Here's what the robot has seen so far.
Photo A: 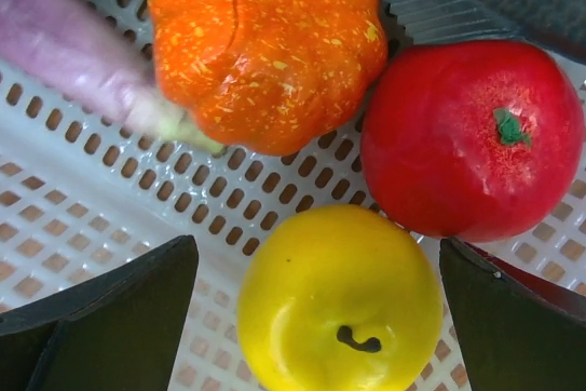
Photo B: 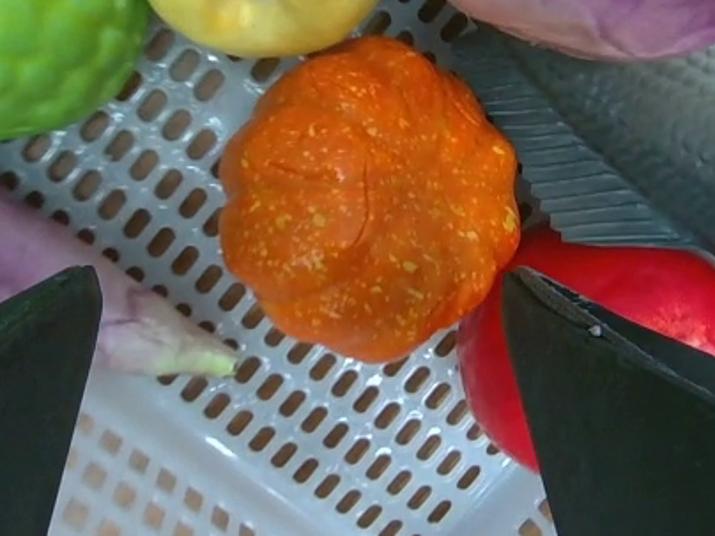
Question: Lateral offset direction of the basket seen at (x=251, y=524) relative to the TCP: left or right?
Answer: Left

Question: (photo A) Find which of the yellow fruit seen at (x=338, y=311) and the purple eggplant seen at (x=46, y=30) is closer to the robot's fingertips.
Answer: The yellow fruit

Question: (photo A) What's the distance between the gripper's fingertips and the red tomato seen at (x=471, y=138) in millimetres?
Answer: 62 millimetres

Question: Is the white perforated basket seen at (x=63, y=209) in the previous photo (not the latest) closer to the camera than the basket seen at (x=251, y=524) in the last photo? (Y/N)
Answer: Y

